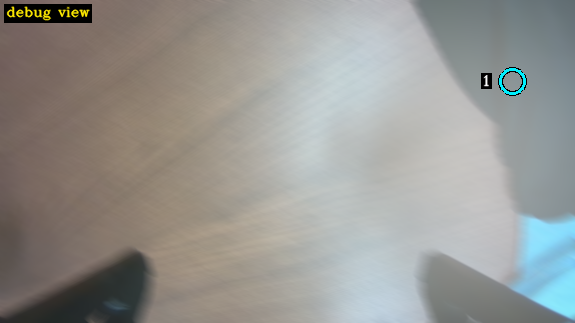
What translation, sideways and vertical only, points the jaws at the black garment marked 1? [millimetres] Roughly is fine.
Right 177 mm, up 34 mm.

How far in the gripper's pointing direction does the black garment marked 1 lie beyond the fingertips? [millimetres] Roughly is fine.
160 mm.

